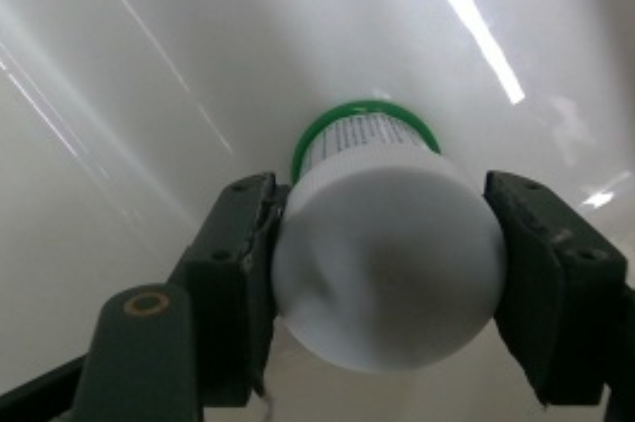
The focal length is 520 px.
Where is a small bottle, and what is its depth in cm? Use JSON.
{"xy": [391, 250], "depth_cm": 8.2}
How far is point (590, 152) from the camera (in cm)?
13.9
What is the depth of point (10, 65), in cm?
12.8
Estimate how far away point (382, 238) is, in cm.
8.1
